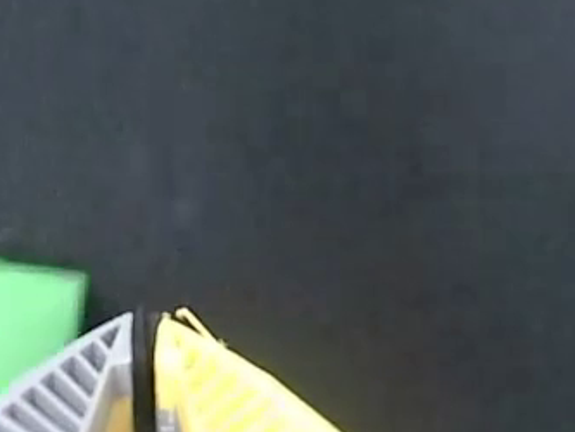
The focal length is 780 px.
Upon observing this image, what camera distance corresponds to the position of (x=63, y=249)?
129 millimetres

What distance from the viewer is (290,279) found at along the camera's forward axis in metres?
0.139

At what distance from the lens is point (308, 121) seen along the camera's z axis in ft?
0.479

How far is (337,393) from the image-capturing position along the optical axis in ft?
0.453

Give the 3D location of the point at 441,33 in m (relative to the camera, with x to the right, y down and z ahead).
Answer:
(0.029, -0.035, 0.157)

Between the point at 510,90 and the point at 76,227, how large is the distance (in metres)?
0.087

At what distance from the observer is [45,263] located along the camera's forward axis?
0.127m

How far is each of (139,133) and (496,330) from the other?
7.4 cm

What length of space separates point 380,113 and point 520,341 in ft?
0.160

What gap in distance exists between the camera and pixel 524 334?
0.151 m

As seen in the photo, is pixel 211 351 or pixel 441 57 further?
pixel 441 57

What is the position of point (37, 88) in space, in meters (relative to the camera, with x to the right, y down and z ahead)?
(-0.043, -0.022, 0.133)

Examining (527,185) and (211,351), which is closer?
(211,351)

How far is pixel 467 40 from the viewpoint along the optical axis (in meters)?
0.159

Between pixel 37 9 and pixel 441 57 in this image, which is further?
pixel 441 57

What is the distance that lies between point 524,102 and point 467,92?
1.2 centimetres

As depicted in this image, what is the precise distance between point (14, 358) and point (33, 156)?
3.5cm

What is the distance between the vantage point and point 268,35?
5.79 inches

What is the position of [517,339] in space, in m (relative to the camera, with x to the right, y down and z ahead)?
(0.041, 0.022, 0.150)

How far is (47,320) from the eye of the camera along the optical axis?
122 mm

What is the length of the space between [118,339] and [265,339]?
0.093ft
